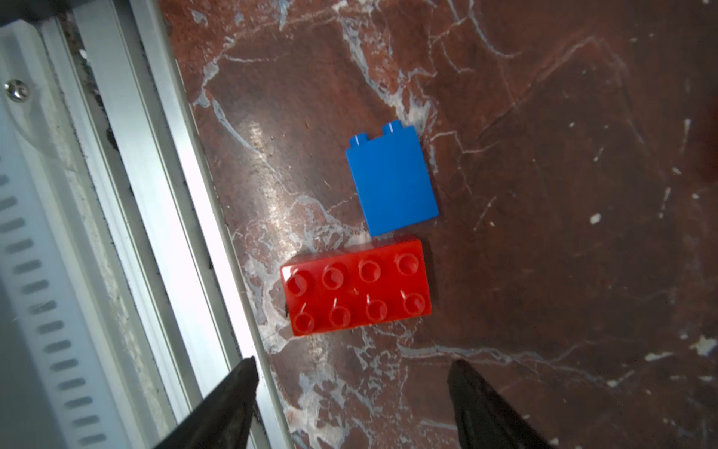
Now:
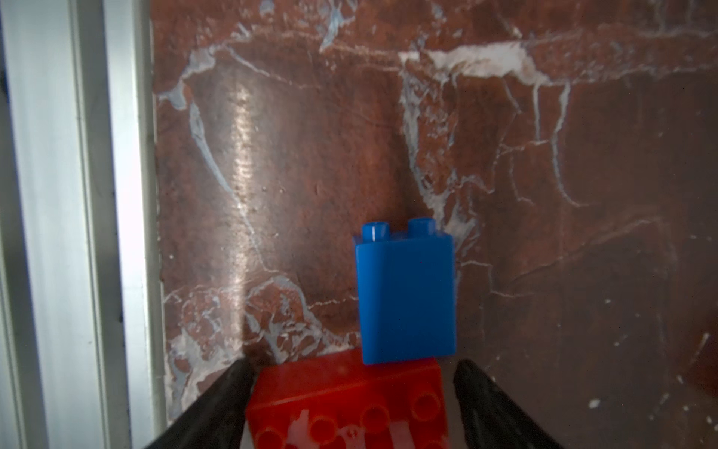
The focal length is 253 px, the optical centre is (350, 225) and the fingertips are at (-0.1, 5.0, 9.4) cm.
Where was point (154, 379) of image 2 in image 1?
[241, 296]
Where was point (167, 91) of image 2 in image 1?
[196, 98]
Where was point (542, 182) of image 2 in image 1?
[474, 50]
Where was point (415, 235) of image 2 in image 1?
[387, 133]
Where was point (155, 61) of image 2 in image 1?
[184, 83]
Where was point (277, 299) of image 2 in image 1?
[304, 213]
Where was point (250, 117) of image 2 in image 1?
[249, 93]
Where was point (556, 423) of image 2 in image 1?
[564, 247]
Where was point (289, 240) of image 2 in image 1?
[299, 167]
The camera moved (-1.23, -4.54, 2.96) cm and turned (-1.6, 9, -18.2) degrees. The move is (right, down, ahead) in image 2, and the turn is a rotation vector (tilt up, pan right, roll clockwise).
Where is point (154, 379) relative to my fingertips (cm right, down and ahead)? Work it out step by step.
In image 1: (241, 296)
Lens distortion: small
Corrected for the turn = (241, 296) rotated by (1.6, -9, 18.2) degrees = (174, 247)
Parallax in y = 247 - 379 = -132 px
Pixels from centre = 247 - 225 = 22 px
Depth = (focal length * move down - pixels from centre * move ahead) / parallax = (253 * (-4.54) - 22 * 2.96) / (-132) = (-1148.62 - 65.12) / (-132) = -1213.74 / (-132) = 9.2 cm
Right of the camera ~ -7.2 cm
Down from the camera ~ 5.3 cm
From the fingertips = (right, down, depth) - fingertips = (-7.2, 5.3, 9.2) - (-0.1, 5.0, 9.4) = (-7.1, 0.3, -0.2) cm
Between the fingers? no
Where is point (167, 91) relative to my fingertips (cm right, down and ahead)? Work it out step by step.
In image 1: (196, 98)
Lens distortion: small
Corrected for the turn = (196, 98) rotated by (1.6, -9, 18.2) degrees = (190, 21)
Parallax in y = 21 - 91 = -70 px
Pixels from centre = 21 - 225 = -204 px
Depth = (focal length * move down - pixels from centre * move ahead) / parallax = (253 * (-4.54) - (-204) * 2.96) / (-70) = (-1148.62 - (-603.84)) / (-70) = -544.78 / (-70) = 7.8 cm
Right of the camera ~ -5.6 cm
Down from the camera ~ -3.9 cm
From the fingertips = (right, down, depth) - fingertips = (-5.6, -3.9, 7.8) - (-0.1, 5.0, 9.4) = (-5.5, -8.9, -1.6) cm
Between the fingers? no
